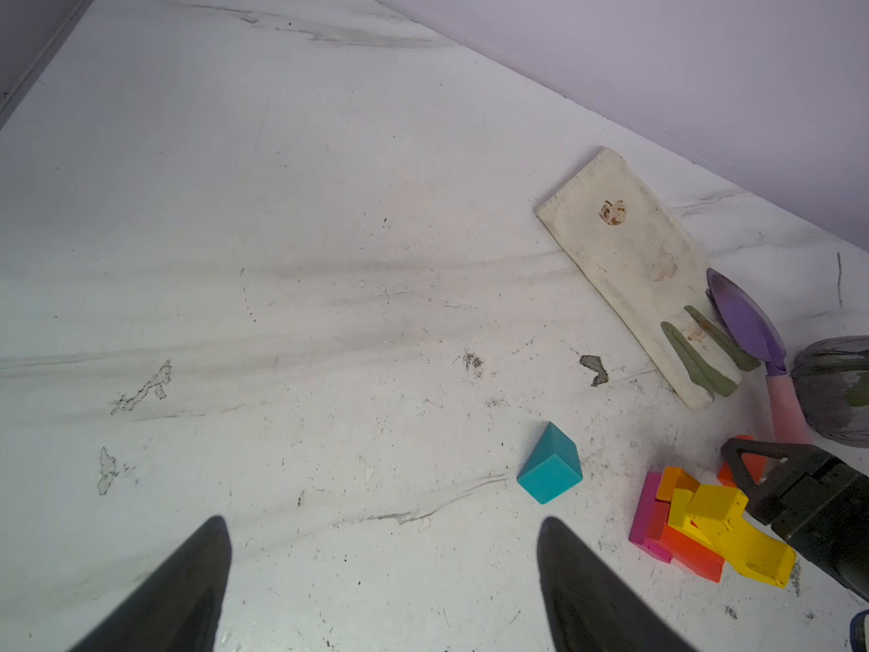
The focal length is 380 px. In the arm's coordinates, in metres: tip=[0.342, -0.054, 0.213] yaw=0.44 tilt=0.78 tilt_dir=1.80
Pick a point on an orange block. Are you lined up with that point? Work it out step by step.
Orange block: at (676, 478)
Spot straight below the gripper: (328, 482)
Gap right in the image ≈ 0.280 m
Gap up in the image ≈ -0.001 m
Image right, in the arm's axes = (cos(yaw), sin(yaw)) = (cos(0.44), sin(0.44)) = (0.905, 0.426)
Image up, in the arm's axes = (-sin(yaw), cos(yaw)) = (-0.426, 0.905)
Move = gap right × image right + gap up × image up = 0.280 × (0.905, 0.426) + (-0.001) × (-0.426, 0.905) = (0.254, 0.118) m
Target = tip + move = (0.342, -0.054) + (0.254, 0.118) = (0.596, 0.064) m
Length of the move = √(0.254² + 0.118²) = 0.280 m
Lined up (within 0.02 m)? 0.280 ≥ 0.02, so no
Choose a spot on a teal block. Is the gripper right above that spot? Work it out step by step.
Teal block: at (550, 474)
Spot straight below the gripper: (328, 482)
Gap right in the image ≈ 0.172 m
Gap up in the image ≈ 0.003 m
Image right, in the arm's axes = (cos(yaw), sin(yaw)) = (cos(0.44), sin(0.44)) = (0.905, 0.426)
Image up, in the arm's axes = (-sin(yaw), cos(yaw)) = (-0.426, 0.905)
Move = gap right × image right + gap up × image up = 0.172 × (0.905, 0.426) + 0.003 × (-0.426, 0.905) = (0.154, 0.076) m
Target = tip + move = (0.342, -0.054) + (0.154, 0.076) = (0.496, 0.022) m
Length of the move = √(0.154² + 0.076²) = 0.172 m
Lined up (within 0.02 m)? 0.172 ≥ 0.02, so no
